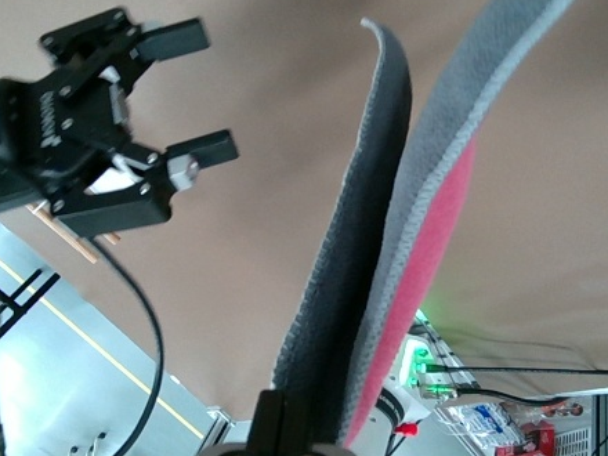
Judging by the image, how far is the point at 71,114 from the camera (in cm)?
35.5

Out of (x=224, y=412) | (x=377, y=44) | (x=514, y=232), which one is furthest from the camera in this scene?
(x=224, y=412)

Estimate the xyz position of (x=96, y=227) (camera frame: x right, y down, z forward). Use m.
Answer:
(-0.139, 0.000, 0.362)

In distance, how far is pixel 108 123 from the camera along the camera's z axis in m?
0.354

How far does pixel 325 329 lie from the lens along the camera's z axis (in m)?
0.170

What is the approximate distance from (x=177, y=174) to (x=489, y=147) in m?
0.403

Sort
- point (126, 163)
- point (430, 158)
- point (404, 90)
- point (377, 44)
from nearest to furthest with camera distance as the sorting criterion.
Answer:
point (430, 158)
point (404, 90)
point (126, 163)
point (377, 44)

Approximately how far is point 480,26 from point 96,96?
0.909 ft

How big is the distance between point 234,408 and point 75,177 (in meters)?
1.138

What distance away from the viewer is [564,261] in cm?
68.2

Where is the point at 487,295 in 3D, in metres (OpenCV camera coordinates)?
(0.269, 0.098, 0.775)

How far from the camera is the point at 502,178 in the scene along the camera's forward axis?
63.8 centimetres

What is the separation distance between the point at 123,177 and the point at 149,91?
0.444 m

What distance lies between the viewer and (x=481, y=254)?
729mm

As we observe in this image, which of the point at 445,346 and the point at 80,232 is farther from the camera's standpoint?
the point at 445,346

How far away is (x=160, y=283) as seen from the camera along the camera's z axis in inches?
43.67

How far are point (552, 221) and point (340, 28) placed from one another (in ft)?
1.138

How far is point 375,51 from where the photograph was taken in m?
0.595

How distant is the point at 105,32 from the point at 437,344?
2.307 feet

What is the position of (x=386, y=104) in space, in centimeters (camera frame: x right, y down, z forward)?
(3.1, -4.6, 19.7)

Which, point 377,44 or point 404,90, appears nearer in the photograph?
point 404,90

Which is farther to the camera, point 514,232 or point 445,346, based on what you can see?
point 445,346

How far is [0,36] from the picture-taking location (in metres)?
0.816
